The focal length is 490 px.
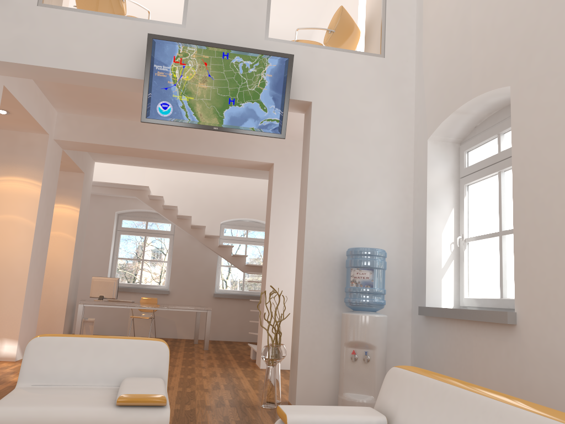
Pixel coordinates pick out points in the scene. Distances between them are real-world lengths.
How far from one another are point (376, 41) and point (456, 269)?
254 centimetres

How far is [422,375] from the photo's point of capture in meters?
2.48

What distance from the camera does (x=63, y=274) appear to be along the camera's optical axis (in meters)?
8.52

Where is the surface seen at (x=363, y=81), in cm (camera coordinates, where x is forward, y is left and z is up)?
(515, -86, 137)

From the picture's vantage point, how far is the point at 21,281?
633 centimetres

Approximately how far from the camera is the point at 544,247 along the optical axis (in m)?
3.06

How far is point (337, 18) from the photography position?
17.2 ft

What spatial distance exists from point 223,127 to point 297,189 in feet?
9.27

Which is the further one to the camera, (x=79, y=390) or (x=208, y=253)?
(x=208, y=253)

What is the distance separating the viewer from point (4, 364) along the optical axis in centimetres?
589

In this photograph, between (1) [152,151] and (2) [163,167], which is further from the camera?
(2) [163,167]

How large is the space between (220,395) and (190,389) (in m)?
0.40

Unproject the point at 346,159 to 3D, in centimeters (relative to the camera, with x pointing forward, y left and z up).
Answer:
(498, -65, 54)

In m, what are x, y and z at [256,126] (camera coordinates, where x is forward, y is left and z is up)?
(4.78, 0.26, 0.84)

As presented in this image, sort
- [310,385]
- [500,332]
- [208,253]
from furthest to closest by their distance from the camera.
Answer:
[208,253] > [310,385] > [500,332]

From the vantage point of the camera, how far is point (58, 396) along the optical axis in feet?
9.22

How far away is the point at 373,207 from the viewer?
4.95 m

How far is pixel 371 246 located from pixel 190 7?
3019 millimetres

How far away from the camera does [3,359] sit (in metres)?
6.15

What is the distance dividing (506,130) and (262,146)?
13.0 feet

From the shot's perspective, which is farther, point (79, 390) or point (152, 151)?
point (152, 151)

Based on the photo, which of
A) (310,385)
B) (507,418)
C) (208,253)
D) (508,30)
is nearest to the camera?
(507,418)

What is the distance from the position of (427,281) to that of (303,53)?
2623 millimetres
